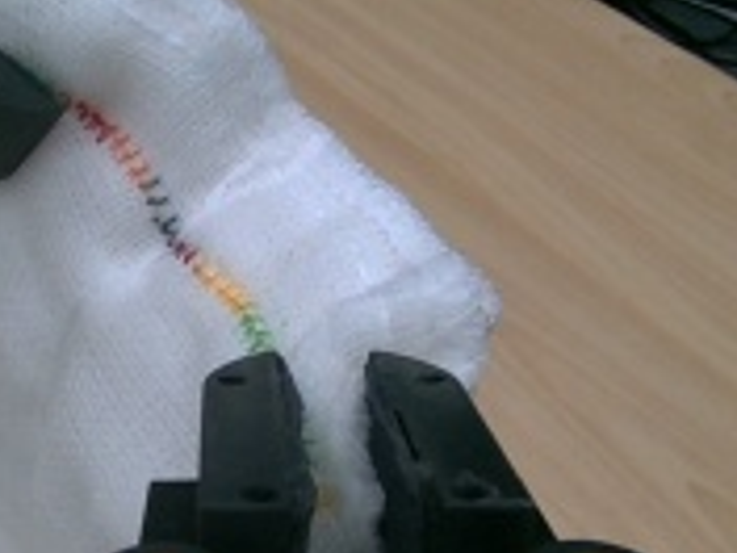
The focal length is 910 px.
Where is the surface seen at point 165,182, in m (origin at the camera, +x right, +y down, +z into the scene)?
(-0.029, -0.013, 0.127)

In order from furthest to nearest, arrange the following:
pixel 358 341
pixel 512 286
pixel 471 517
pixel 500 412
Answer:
pixel 512 286
pixel 500 412
pixel 358 341
pixel 471 517

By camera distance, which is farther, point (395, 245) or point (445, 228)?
point (445, 228)

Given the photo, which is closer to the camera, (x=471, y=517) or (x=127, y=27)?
(x=471, y=517)

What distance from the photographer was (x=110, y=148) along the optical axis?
0.126 m

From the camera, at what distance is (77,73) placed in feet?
0.431

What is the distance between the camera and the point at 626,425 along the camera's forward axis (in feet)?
0.838

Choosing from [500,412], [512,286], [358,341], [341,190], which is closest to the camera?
[358,341]

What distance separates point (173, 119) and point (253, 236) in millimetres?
25

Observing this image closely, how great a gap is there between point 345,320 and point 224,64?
4.8 cm

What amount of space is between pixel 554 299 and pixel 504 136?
0.079 m

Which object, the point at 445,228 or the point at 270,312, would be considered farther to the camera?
the point at 445,228

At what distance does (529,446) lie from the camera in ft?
0.802

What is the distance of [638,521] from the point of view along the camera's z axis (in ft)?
0.769

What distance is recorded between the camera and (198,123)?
0.127 m

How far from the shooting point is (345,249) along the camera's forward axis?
0.352ft

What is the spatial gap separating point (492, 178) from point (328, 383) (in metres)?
0.234

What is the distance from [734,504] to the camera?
0.244 meters

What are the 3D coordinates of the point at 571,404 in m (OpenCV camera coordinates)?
(0.055, 0.036, 0.257)

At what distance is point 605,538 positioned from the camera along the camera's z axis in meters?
0.229

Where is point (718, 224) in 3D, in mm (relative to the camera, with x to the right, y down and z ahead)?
(116, -17, 325)

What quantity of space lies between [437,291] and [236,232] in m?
0.028

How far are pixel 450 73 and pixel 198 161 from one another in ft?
0.815
